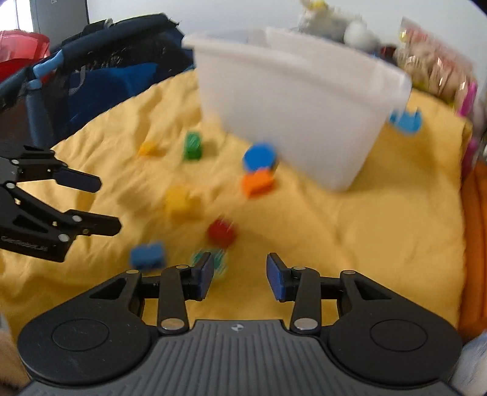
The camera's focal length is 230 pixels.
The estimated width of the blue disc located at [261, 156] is 0.040 m.
